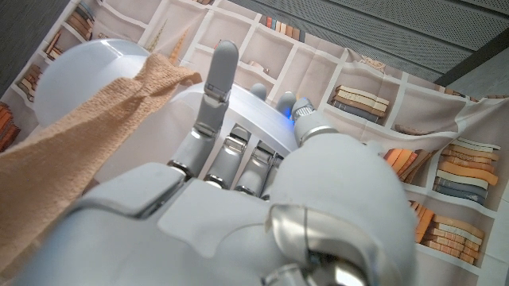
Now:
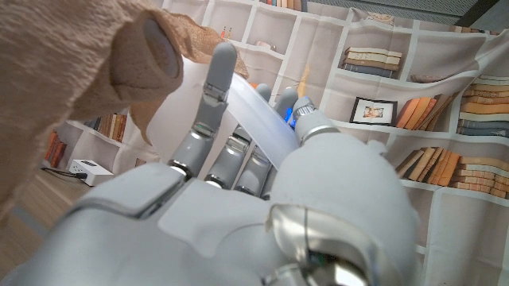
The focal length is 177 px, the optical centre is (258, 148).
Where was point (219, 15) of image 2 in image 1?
[216, 27]
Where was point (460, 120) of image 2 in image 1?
[437, 177]
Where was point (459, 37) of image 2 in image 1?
[442, 97]
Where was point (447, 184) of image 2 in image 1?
[420, 241]
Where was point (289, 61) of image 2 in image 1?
[279, 87]
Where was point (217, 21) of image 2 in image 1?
[213, 33]
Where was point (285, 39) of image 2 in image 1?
[279, 64]
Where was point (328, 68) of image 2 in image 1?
[318, 102]
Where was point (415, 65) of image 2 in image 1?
[400, 115]
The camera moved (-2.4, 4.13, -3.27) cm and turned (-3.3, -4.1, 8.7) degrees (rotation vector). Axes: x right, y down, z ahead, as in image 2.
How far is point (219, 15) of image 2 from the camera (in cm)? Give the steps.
In image 1: (216, 27)
Lens distortion: small, but non-square pixels can throw off triangulation
Depth ≈ 67.6 cm
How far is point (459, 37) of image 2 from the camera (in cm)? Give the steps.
In image 1: (442, 97)
Lens distortion: small, but non-square pixels can throw off triangulation
Depth ≈ 50.3 cm
